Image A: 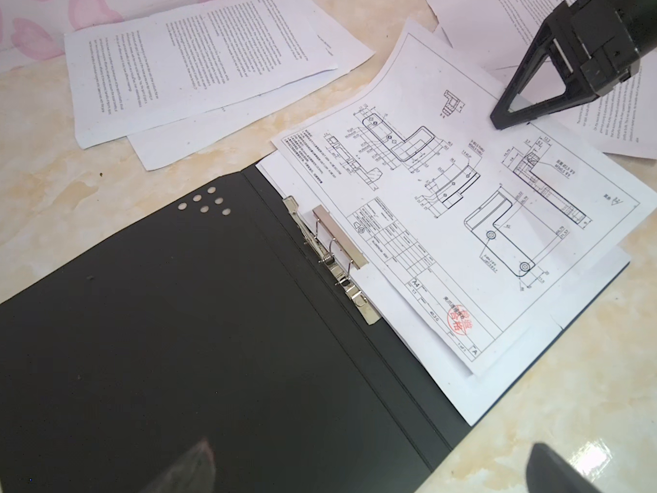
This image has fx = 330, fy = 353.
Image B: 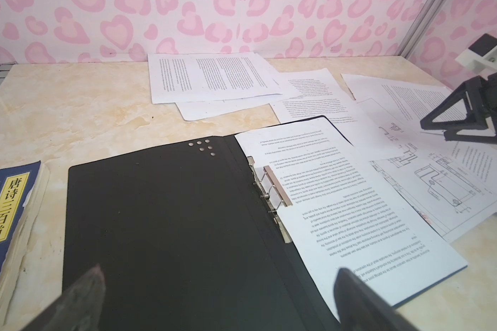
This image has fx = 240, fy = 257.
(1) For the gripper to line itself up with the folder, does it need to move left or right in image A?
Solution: left
